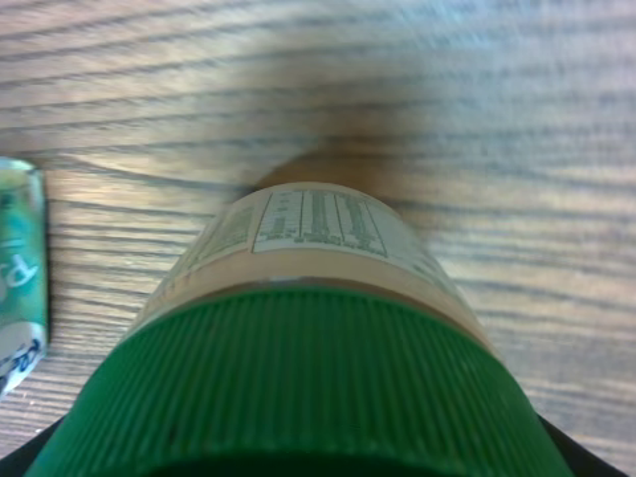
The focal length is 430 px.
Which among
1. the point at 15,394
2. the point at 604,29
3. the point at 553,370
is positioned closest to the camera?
the point at 604,29

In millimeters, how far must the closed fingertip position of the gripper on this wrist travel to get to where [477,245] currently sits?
68

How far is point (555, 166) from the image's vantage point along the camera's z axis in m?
0.120

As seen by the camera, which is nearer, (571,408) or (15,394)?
(571,408)

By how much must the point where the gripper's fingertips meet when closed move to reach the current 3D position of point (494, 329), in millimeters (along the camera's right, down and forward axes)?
(57, -6, 42)

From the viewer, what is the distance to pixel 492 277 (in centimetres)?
13.1

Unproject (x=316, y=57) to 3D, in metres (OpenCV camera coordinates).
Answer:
(-0.001, -0.050, 0.118)

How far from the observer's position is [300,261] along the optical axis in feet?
0.210

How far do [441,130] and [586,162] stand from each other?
41mm

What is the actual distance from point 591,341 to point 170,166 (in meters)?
0.142

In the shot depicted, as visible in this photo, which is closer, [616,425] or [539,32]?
[539,32]

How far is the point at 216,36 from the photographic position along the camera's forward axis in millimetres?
119

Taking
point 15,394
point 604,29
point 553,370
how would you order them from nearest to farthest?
point 604,29 → point 553,370 → point 15,394

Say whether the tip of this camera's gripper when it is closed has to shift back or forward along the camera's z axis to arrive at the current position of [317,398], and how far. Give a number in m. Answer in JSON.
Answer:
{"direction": "back", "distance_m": 0.051}

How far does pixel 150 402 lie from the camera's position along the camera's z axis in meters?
0.046

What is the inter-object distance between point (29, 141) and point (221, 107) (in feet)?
0.211

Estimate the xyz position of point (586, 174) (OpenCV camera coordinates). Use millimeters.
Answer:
(75, -18, 120)

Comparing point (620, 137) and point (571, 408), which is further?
point (571, 408)

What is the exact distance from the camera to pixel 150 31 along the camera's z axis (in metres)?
0.120

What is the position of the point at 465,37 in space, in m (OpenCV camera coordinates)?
(0.039, -0.053, 0.112)

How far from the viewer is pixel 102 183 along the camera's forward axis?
0.445 ft

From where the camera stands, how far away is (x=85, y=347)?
0.156m

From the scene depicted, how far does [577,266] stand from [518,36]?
0.068 m

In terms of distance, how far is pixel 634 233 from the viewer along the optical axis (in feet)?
0.404

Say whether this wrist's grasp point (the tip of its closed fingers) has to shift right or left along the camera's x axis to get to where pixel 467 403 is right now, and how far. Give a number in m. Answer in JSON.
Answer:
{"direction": "right", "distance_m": 0.018}

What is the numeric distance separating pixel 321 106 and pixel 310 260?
0.070m

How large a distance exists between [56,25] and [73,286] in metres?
0.083
